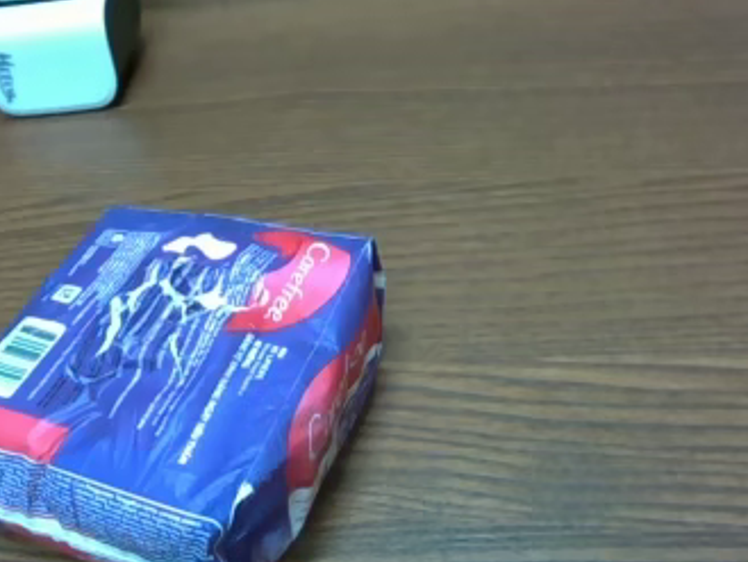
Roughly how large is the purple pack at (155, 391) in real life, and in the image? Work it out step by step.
Physical size: about 12.9 cm
Endpoints: (72, 552), (243, 221)
Size in the image = sqrt((243 - 72)^2 + (552 - 221)^2) = 373 px
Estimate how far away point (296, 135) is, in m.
0.426
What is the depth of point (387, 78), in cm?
45.7
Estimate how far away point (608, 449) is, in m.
0.256
